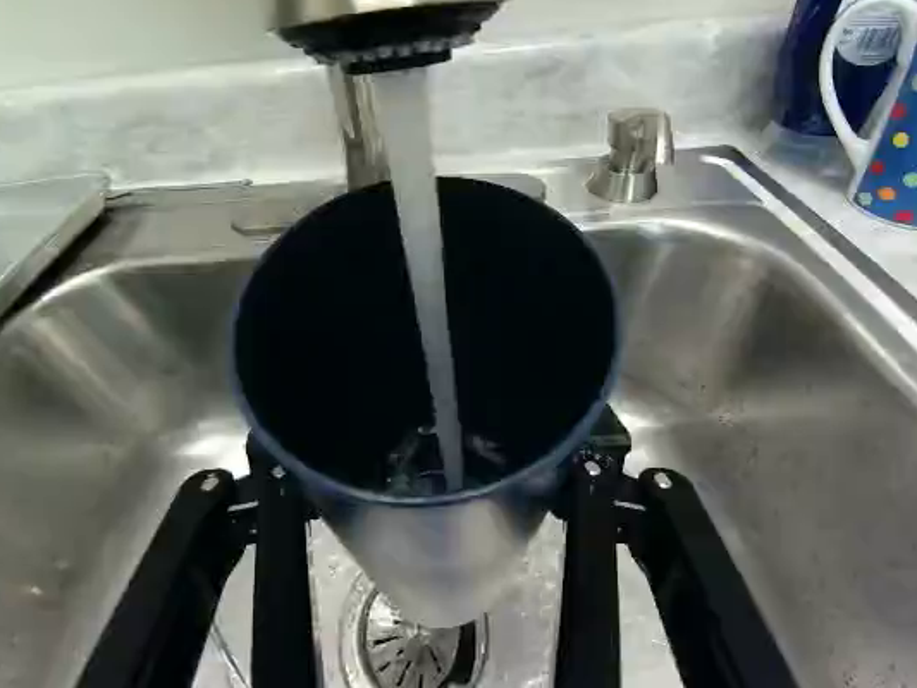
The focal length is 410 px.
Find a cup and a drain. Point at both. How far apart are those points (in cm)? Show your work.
Cup: pixel (897, 188), depth: about 24.8 cm
Drain: pixel (389, 652), depth: about 29.5 cm
Offset across the image: about 46.4 cm
Depth offset = 29.5 - 24.8 = 4.7 cm
Total distance = sqrt(offset across the image^2 + depth offset^2) = sqrt(46.4^2 + 4.7^2) = 46.6 cm
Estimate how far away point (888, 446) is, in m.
0.187
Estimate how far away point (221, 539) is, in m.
0.110
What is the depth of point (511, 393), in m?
0.158
